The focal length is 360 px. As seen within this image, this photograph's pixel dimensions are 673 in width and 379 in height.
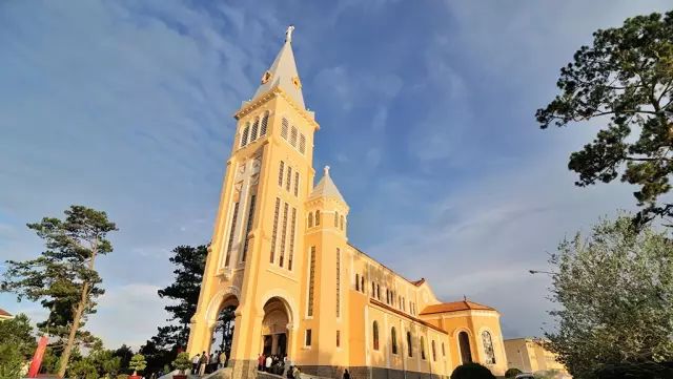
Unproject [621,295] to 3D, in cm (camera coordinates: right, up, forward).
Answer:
(817, -304, 1027)

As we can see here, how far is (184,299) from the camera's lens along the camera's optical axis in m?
33.9

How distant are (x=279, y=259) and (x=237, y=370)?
7781 mm

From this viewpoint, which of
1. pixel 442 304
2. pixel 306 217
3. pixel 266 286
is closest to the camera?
pixel 266 286

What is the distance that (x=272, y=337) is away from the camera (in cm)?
2722

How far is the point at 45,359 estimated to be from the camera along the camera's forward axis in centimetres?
2589

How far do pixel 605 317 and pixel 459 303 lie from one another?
1340 inches

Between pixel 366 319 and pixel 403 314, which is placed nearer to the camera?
pixel 366 319

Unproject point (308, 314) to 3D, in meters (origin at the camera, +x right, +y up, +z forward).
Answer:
(-1.98, -8.88, 25.48)

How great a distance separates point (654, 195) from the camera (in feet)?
45.1

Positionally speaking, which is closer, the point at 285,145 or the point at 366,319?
the point at 366,319

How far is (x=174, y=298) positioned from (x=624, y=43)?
3653 cm

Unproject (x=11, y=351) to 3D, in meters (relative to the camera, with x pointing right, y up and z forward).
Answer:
(-10.63, -5.29, 11.73)

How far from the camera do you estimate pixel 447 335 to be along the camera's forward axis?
3941 centimetres

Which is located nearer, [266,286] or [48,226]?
[266,286]

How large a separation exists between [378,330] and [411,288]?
17529mm

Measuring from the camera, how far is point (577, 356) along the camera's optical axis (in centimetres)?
1175

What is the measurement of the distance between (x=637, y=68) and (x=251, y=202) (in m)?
23.7

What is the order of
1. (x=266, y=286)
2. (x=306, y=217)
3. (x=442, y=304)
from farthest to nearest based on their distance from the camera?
1. (x=442, y=304)
2. (x=306, y=217)
3. (x=266, y=286)

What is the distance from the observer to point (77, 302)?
30234 millimetres

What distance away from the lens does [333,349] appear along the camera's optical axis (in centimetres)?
2448

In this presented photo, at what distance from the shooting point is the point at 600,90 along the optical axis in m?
14.0

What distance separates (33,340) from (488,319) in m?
42.3
